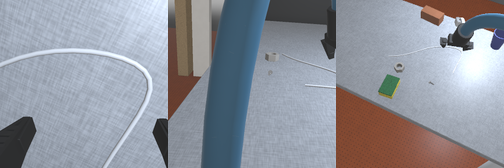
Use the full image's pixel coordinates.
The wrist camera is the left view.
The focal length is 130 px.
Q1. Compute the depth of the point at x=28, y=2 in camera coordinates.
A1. around 12.8 centimeters

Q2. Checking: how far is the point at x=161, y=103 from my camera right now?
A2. around 12.6 centimeters

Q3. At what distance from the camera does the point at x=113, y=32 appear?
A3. around 11.9 centimeters

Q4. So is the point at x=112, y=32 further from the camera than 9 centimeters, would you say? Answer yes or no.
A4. yes

